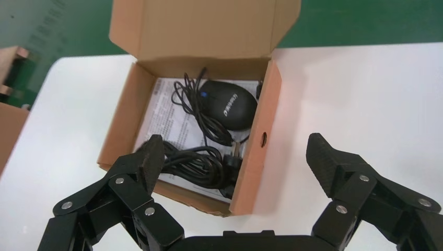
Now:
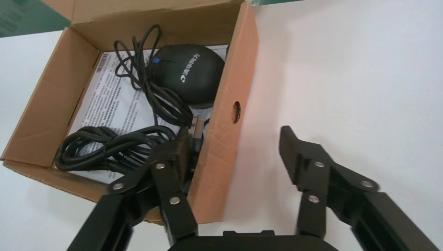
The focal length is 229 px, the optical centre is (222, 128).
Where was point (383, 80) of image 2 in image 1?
[373, 119]
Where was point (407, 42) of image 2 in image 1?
[393, 90]
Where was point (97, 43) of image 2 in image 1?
[154, 71]
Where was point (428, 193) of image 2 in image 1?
hidden
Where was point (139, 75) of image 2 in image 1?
[192, 106]
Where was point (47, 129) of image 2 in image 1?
[122, 140]
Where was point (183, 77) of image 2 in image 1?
[225, 111]
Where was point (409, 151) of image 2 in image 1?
[386, 173]
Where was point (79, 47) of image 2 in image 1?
[141, 77]
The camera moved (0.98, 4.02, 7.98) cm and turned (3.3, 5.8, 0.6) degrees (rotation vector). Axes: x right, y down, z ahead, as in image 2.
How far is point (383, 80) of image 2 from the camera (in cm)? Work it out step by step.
Same point in image 1: (373, 119)
Lens distortion: small
Corrected for the turn = (373, 119) rotated by (-3.3, -5.8, -0.6) degrees = (342, 131)
Parallax in y = 131 - 80 = 51 px
Pixels from centre = 131 - 128 = 3 px
Depth = (focal length × move down - pixels from centre × move ahead) / parallax = (229 × 4.02 - 3 × 7.98) / 51 = (920.58 - 23.94) / 51 = 896.64 / 51 = 17.6 cm
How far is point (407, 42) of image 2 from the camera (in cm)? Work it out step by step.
Same point in image 1: (393, 90)
Lens distortion: small
Corrected for the turn = (393, 90) rotated by (-3.3, -5.8, -0.6) degrees = (358, 104)
Parallax in y = 104 - 42 = 62 px
Pixels from centre = 104 - 128 = -24 px
Depth = (focal length × move down - pixels from centre × move ahead) / parallax = (229 × 4.02 - (-24) × 7.98) / 62 = (920.58 - (-191.52)) / 62 = 1112.1 / 62 = 17.9 cm
